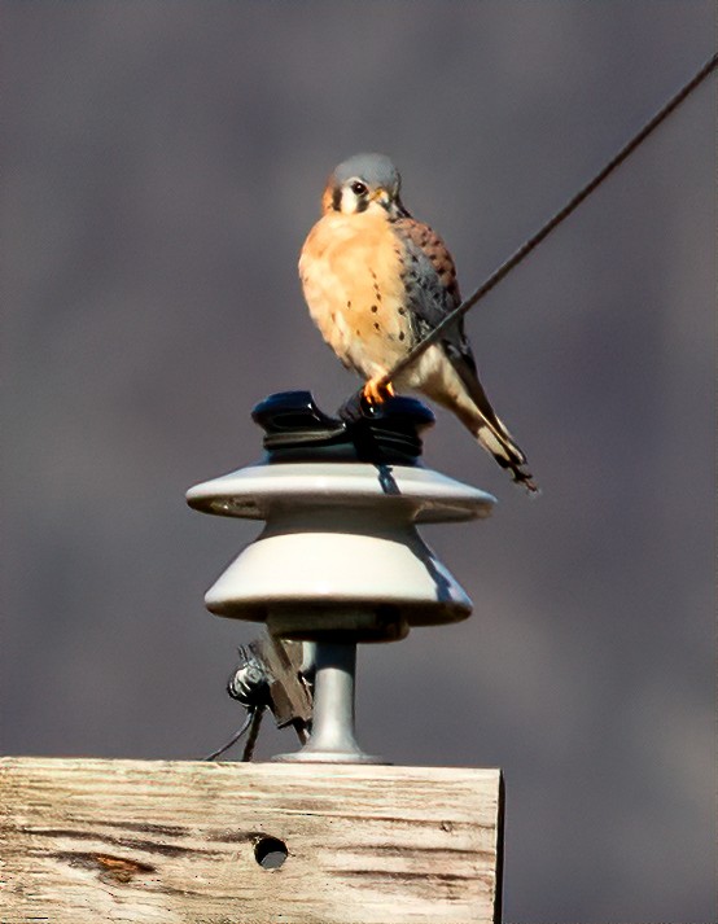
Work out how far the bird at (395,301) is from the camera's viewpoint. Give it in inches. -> ~61.9 inches
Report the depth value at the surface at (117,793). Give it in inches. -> ~41.1 inches
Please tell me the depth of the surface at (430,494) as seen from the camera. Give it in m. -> ~1.088 meters
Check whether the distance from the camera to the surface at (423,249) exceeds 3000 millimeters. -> no
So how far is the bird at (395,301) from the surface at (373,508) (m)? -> ~0.488 meters
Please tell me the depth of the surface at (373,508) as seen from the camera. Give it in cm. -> ~110.0 centimeters
